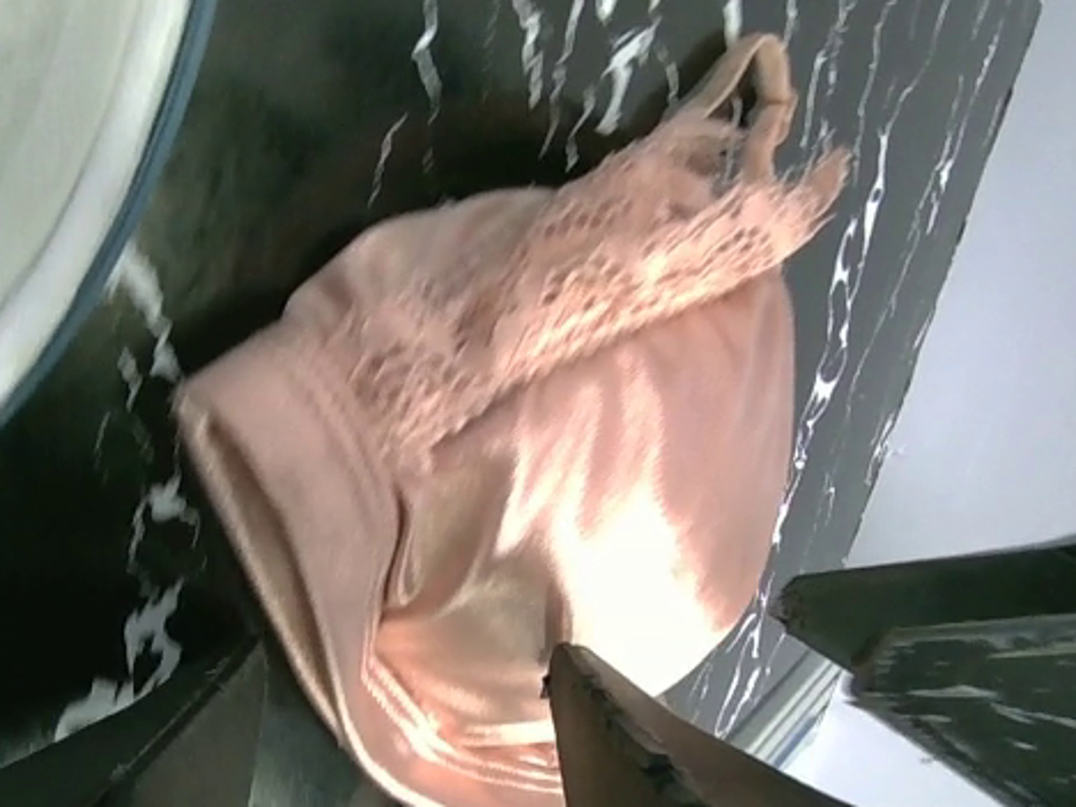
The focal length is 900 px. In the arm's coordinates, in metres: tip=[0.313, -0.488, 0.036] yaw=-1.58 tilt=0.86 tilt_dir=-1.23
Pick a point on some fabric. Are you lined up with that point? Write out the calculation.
Fabric: at (497, 444)
Going straight down, the gripper lands at: (401, 655)
Offset right in the image ≈ 0.011 m
Offset up in the image ≈ 0.038 m
Image right, in the arm's axes = (cos(yaw), sin(yaw)) = (cos(-1.58), sin(-1.58)) = (-0.009, -1.000)
Image up, in the arm's axes = (-sin(yaw), cos(yaw)) = (1.000, -0.009)
Move = offset right × image right + offset up × image up = 0.011 × (-0.009, -1.000) + 0.038 × (1.000, -0.009) = (0.038, -0.011) m
Target = tip + move = (0.313, -0.488) + (0.038, -0.011) = (0.351, -0.499) m
Distance to move = √(0.038² + (-0.011)²) = 0.040 m
Lined up (within 0.02 m)? 0.040 ≥ 0.02, so no
